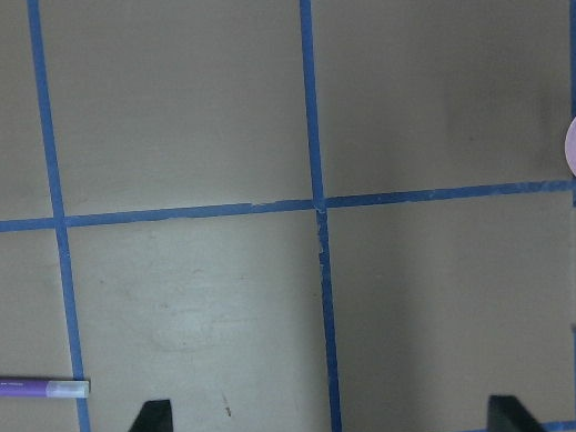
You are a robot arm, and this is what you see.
Determine whether the spot at x=413, y=228 is located at a distance greater than 30 inches from the camera. True or false?

false

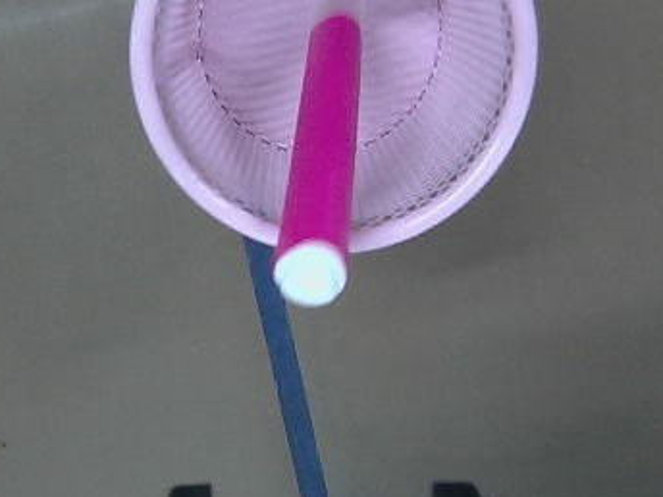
Determine whether the spot at x=284, y=6 is located at a distance greater than 4.6 inches from the camera. True or false?

true

